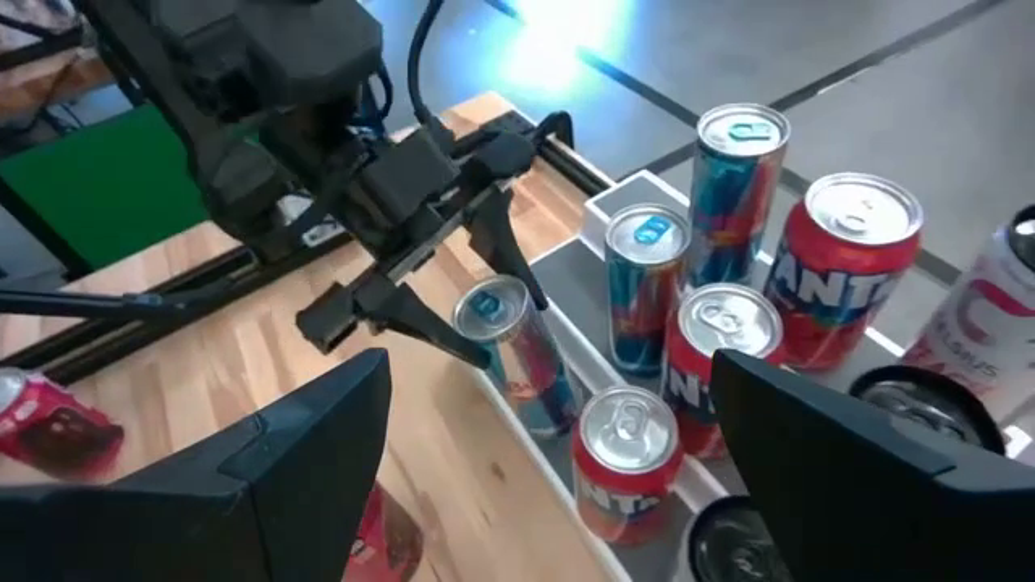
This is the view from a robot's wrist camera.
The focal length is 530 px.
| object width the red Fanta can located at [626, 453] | 5.8 centimeters |
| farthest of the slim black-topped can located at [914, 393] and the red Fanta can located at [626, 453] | the red Fanta can |
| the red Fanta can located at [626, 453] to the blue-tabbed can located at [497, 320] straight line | 10.5 centimeters |
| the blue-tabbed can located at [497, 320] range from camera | 31.7 centimeters |
